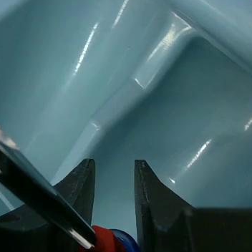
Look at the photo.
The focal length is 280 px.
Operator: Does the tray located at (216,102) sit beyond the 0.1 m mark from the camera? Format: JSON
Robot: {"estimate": true}
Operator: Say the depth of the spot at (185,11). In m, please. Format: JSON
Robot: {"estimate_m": 0.134}
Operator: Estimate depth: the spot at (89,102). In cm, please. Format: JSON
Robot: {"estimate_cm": 26.6}
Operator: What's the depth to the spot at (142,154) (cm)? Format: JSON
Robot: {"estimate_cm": 23.8}
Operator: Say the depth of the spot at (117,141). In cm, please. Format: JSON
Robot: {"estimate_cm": 21.4}
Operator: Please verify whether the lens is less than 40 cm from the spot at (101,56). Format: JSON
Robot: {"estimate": true}
